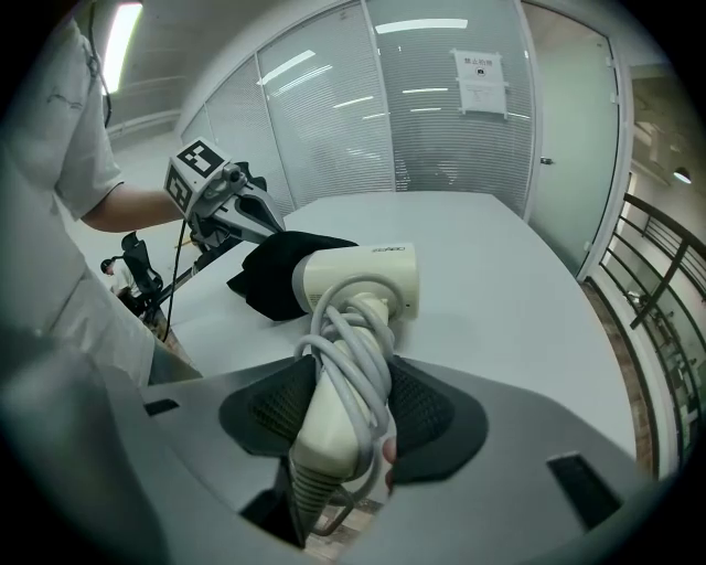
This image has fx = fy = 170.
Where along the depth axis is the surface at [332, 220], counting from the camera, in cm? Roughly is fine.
About 58 centimeters from the camera.

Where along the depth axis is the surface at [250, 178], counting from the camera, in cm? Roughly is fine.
I'd estimate 101 centimeters.

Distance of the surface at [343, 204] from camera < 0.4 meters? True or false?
false

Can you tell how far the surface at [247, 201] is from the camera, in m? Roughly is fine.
Estimated at 0.23 meters.

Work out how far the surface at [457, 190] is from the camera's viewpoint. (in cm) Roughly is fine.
It's 106 centimeters away.

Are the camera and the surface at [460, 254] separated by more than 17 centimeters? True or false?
true

